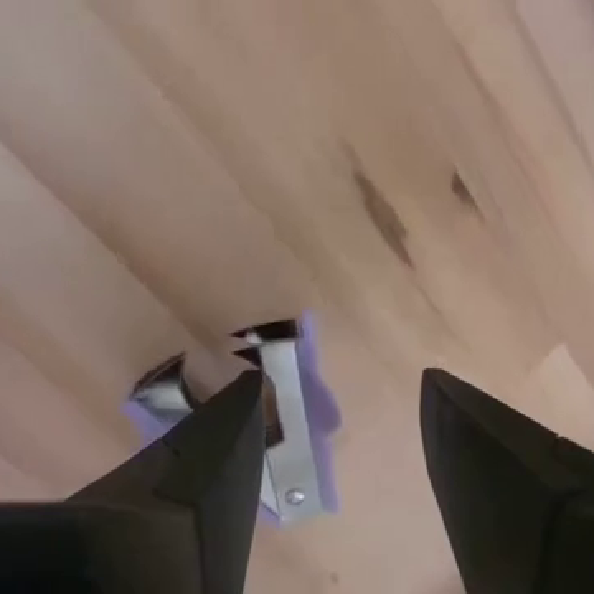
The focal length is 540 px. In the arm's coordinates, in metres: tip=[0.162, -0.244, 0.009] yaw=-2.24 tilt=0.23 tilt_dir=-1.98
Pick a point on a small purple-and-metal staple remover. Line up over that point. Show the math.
Small purple-and-metal staple remover: pixel (278, 414)
Where the gripper would land: (320, 350)
Gap right in the image ≈ -0.014 m
Gap up in the image ≈ -0.008 m
Image right, in the arm's axes = (cos(yaw), sin(yaw)) = (cos(-2.24), sin(-2.24)) = (-0.620, -0.784)
Image up, in the arm's axes = (-sin(yaw), cos(yaw)) = (0.784, -0.620)
Move = gap right * image right + gap up * image up = -0.014 * (-0.620, -0.784) + (-0.008) * (0.784, -0.620) = (0.002, 0.016) m
Target = tip + move = (0.162, -0.244) + (0.002, 0.016) = (0.164, -0.228) m
Distance to move = sqrt(0.002^2 + 0.016^2) = 0.016 m
Lined up already (within 0.02 m)? 0.016 < 0.02, so yes
